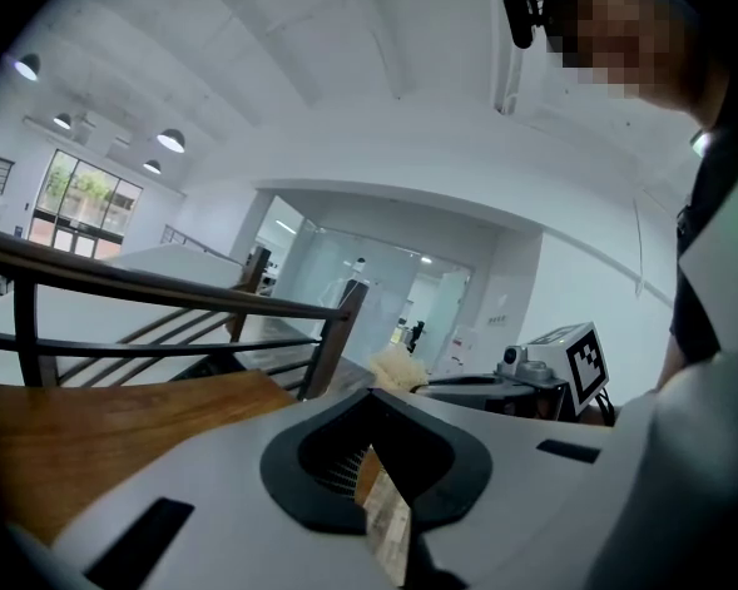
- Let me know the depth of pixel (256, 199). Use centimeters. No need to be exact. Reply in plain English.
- From where the picture was taken, pixel (256, 199) is about 264 cm away.
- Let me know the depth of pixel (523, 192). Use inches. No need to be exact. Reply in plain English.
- In camera coordinates, pixel (523, 192) has a depth of 44 in.
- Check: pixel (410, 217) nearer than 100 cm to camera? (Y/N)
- N
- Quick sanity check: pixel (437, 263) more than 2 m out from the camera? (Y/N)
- Y
